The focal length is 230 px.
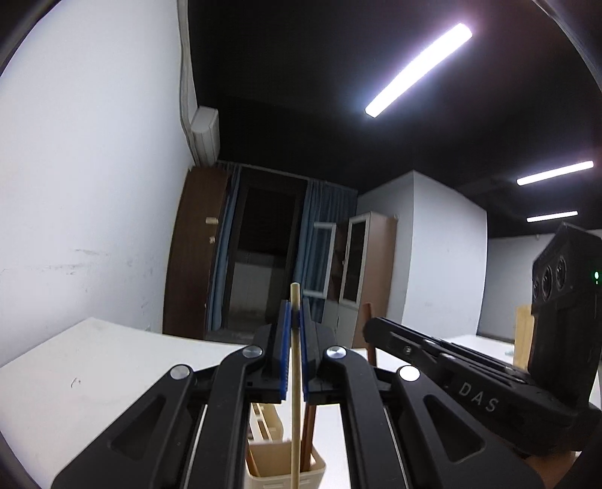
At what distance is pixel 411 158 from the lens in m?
2.302

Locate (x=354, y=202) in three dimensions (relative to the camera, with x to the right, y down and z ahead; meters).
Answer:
(0.864, -0.779, 3.437)

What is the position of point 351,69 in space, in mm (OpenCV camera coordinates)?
(422, -1456, 1371)

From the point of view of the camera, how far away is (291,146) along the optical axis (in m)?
2.590

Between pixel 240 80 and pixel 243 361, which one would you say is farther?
pixel 240 80

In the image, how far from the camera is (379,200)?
2.881 meters

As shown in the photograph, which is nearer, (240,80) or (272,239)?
(240,80)

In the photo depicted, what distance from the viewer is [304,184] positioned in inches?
131.43

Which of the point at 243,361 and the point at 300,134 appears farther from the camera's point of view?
the point at 300,134

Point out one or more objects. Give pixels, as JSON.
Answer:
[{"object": "pale chopstick", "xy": [295, 376]}]

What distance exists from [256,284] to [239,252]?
558mm

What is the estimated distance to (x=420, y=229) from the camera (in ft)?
7.273

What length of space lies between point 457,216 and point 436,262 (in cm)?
75.4

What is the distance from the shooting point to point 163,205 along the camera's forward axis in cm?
159.9

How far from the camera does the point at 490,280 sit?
271.5 centimetres

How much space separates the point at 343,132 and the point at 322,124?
244mm

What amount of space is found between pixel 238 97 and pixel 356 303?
7.832 ft

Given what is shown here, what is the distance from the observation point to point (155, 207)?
56.58 inches
